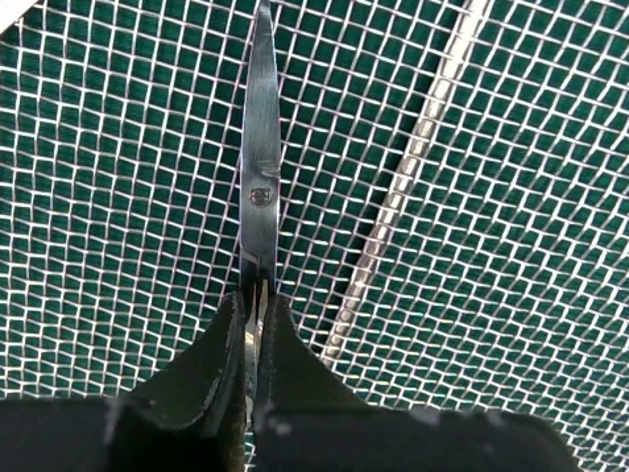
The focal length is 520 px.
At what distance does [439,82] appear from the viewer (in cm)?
12.8

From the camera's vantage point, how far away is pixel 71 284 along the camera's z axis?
0.485 ft

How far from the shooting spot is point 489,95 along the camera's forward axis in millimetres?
130

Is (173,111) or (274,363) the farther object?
(173,111)

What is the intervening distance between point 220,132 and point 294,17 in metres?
0.032

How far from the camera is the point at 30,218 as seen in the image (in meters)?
0.137

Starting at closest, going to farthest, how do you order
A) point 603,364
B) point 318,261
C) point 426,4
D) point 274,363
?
point 274,363 < point 426,4 < point 318,261 < point 603,364

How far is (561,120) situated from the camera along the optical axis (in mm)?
135

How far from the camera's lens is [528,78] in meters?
0.129

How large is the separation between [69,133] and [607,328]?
168mm

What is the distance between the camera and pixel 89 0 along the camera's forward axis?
11.4 centimetres

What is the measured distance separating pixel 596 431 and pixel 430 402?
0.064 metres

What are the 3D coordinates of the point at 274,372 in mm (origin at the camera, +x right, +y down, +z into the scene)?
(-7, 23, 87)

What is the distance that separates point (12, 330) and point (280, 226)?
0.091 meters

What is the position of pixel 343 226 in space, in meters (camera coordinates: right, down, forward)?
(0.008, -0.003, 0.145)

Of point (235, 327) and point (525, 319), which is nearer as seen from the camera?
point (235, 327)

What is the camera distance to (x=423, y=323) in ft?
0.535

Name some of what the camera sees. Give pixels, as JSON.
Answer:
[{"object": "thicker wire rib", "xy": [425, 121]}]
